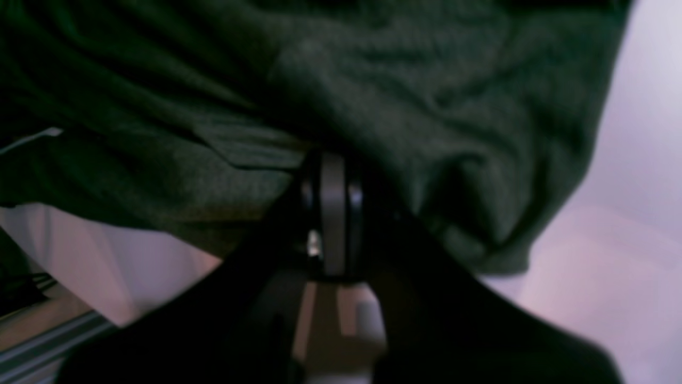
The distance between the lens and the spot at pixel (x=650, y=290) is 86 millimetres.
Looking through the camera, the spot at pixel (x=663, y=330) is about 84 millimetres away.
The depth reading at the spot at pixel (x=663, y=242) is 84 millimetres.
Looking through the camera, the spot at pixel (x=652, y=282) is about 86 millimetres away.
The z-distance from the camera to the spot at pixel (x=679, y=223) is 81 millimetres.
